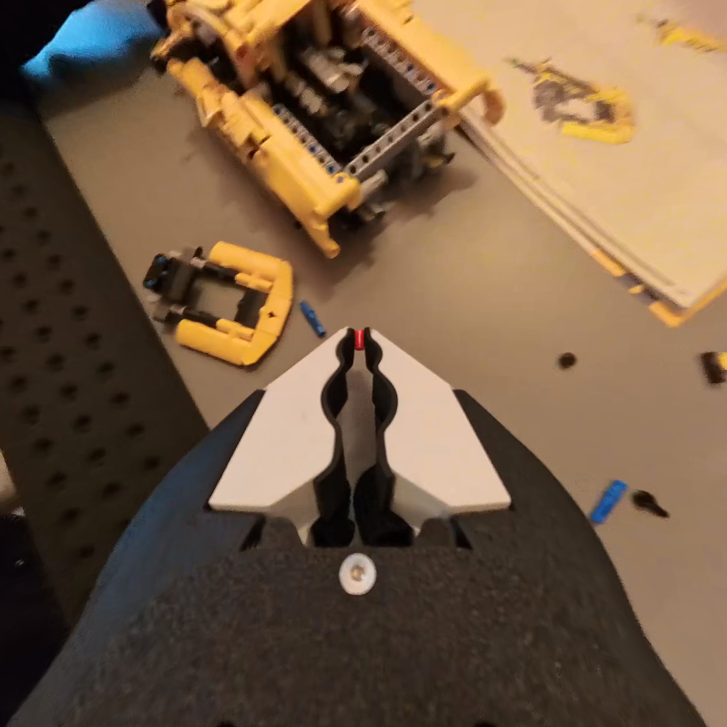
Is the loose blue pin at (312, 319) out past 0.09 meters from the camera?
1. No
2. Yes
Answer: 2. Yes
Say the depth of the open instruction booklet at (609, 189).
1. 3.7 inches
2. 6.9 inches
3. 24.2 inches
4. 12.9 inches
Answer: 2. 6.9 inches
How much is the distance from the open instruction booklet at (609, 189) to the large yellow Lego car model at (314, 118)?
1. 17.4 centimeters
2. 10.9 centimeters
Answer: 1. 17.4 centimeters
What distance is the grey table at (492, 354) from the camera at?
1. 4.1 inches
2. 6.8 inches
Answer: 2. 6.8 inches
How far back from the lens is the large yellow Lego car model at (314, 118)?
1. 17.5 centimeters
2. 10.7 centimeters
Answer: 1. 17.5 centimeters
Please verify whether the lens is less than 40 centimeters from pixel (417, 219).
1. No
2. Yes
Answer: 2. Yes
